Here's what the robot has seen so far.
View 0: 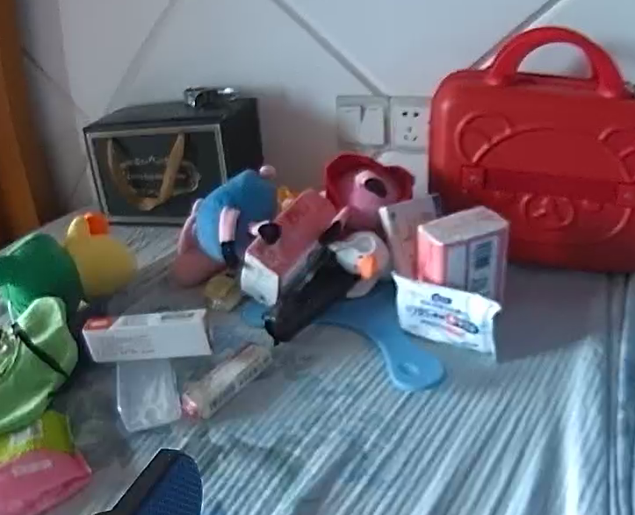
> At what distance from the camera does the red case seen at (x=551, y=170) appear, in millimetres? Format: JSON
{"estimate_mm": 571}
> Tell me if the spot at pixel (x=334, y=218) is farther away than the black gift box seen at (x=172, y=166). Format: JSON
{"estimate": false}
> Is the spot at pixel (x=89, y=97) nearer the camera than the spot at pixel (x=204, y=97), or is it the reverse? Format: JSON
{"estimate": "spot at pixel (x=204, y=97)"}
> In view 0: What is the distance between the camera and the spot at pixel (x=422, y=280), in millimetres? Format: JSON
{"estimate_mm": 533}
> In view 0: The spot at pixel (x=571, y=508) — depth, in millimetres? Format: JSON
{"estimate_mm": 349}
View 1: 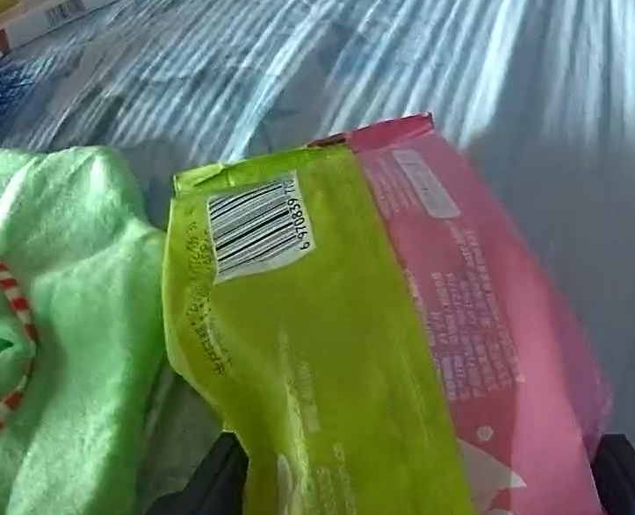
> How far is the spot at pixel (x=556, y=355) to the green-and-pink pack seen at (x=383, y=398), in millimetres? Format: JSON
{"estimate_mm": 35}
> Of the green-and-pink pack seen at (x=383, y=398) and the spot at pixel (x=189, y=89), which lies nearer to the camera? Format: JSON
{"estimate": "green-and-pink pack seen at (x=383, y=398)"}
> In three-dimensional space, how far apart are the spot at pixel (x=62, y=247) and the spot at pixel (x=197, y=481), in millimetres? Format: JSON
{"estimate_mm": 145}
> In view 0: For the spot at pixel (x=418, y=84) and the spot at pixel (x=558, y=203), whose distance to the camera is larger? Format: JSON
{"estimate": "spot at pixel (x=418, y=84)"}
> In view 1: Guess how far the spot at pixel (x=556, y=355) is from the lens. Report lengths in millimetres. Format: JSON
{"estimate_mm": 96}
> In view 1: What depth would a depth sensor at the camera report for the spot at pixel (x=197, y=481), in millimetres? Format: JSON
{"estimate_mm": 93}
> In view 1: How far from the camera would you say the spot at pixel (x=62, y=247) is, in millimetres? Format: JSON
{"estimate_mm": 204}
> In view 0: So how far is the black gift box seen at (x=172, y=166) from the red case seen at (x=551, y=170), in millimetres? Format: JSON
{"estimate_mm": 531}
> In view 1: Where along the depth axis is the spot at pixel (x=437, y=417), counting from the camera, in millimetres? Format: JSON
{"estimate_mm": 94}
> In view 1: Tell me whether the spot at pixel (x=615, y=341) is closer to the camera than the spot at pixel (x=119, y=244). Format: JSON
{"estimate": true}
